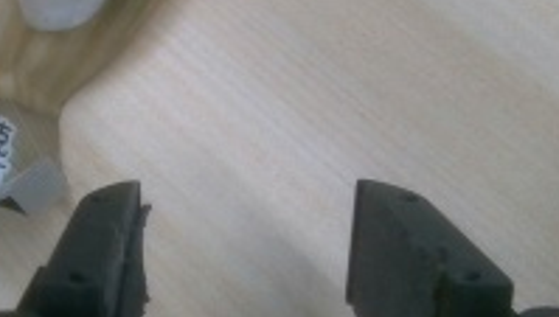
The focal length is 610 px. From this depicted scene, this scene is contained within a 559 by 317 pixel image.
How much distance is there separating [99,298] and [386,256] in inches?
1.61

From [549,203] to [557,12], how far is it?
49 mm

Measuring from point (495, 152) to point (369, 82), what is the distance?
0.032 m

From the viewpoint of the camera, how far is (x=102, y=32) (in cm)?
14.2

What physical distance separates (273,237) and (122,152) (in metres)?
0.040

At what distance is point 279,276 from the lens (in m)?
0.132

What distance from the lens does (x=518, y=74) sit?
0.503 ft

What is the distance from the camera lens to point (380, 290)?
0.090 m

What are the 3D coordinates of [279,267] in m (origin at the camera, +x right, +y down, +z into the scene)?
(0.000, 0.024, 0.133)

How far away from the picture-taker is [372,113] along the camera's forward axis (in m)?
0.147

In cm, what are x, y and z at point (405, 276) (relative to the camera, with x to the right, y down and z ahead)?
(1.6, 1.6, 8.2)

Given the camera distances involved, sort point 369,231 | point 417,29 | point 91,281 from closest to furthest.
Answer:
1. point 91,281
2. point 369,231
3. point 417,29

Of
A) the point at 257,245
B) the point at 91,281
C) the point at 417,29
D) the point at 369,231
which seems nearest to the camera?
the point at 91,281

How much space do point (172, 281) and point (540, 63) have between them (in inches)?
3.95

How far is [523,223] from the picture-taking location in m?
0.140

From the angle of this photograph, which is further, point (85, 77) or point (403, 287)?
point (85, 77)

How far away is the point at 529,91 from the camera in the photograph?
5.98 inches

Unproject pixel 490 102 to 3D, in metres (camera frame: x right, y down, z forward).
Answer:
(0.048, -0.013, 0.150)

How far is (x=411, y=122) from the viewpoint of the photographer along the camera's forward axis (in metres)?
0.147

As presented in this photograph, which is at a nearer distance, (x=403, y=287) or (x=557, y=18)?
(x=403, y=287)

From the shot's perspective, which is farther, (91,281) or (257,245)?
(257,245)

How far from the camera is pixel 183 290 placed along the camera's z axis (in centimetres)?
12.9
